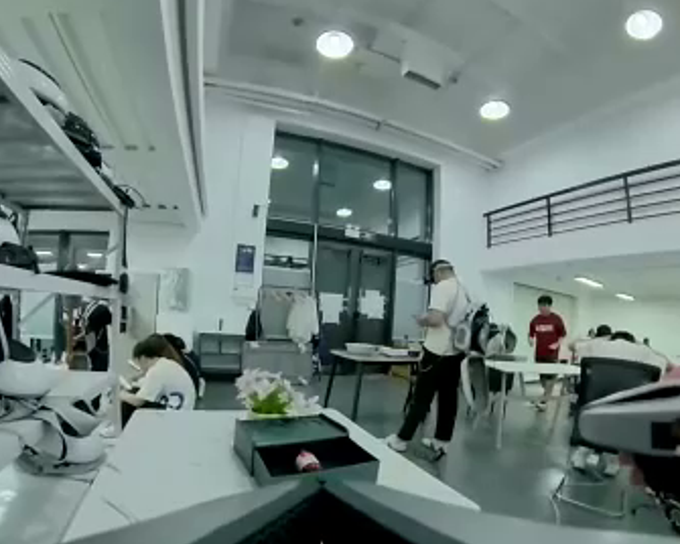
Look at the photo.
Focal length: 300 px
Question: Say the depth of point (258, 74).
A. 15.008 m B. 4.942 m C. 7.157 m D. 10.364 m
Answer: B. 4.942 m

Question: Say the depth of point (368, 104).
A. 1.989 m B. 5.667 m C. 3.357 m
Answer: B. 5.667 m

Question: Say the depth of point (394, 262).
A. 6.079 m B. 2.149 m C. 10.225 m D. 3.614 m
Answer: A. 6.079 m

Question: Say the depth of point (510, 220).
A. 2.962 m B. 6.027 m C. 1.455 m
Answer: B. 6.027 m

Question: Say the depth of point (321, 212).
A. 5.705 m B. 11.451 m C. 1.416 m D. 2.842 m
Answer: A. 5.705 m

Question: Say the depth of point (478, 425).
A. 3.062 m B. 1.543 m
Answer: A. 3.062 m

